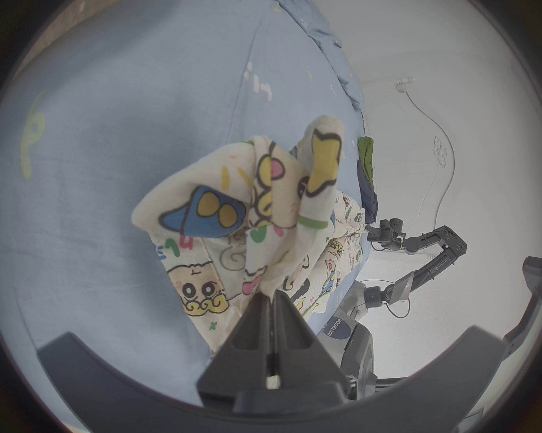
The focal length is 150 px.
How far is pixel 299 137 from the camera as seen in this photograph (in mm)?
190

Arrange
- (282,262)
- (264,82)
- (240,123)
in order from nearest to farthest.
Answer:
(282,262)
(240,123)
(264,82)

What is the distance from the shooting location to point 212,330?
9.1 centimetres

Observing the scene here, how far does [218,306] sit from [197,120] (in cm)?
13.5

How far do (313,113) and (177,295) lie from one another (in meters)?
0.319

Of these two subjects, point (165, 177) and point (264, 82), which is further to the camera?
point (264, 82)

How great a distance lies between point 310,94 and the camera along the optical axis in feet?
0.761

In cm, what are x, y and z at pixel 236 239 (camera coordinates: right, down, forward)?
(-2.2, 1.5, 9.3)

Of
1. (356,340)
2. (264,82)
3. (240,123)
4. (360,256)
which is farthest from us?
(360,256)

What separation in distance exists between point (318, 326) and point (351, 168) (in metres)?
0.467

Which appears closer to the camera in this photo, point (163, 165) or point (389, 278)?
point (163, 165)

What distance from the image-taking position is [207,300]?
0.087m

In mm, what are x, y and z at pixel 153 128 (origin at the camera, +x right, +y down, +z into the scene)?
(-71, -53, 66)

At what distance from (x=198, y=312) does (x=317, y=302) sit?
14.9cm

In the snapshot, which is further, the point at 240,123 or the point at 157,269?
the point at 240,123

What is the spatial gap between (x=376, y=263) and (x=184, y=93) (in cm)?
119.3

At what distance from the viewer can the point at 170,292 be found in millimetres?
75

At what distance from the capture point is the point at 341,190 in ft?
1.110

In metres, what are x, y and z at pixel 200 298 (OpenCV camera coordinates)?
(-0.046, 0.055, 0.084)

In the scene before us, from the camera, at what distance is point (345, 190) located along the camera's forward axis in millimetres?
370

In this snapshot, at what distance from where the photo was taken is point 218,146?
100 millimetres

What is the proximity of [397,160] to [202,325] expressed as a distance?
126.6 centimetres

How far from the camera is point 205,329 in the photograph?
8.7 centimetres
